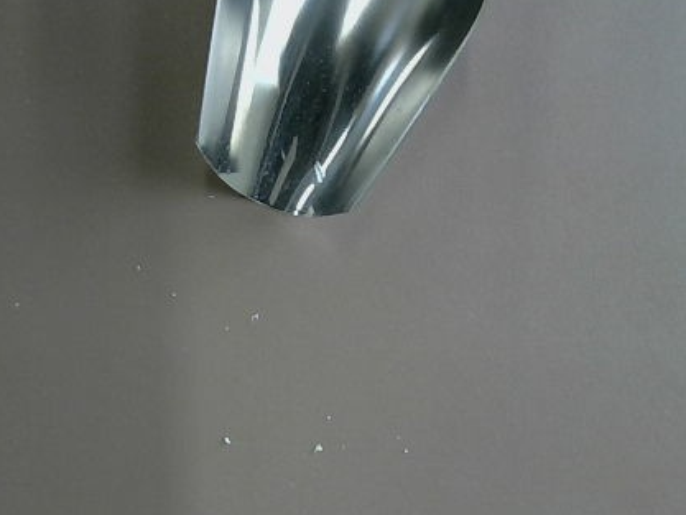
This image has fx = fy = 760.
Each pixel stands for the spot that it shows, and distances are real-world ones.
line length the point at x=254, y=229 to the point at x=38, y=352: 4.2in.
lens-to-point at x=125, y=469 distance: 12.7in.
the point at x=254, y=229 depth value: 12.6in.
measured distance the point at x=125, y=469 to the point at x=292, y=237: 4.8in.
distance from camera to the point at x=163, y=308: 12.6in.
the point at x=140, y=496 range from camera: 12.8in.
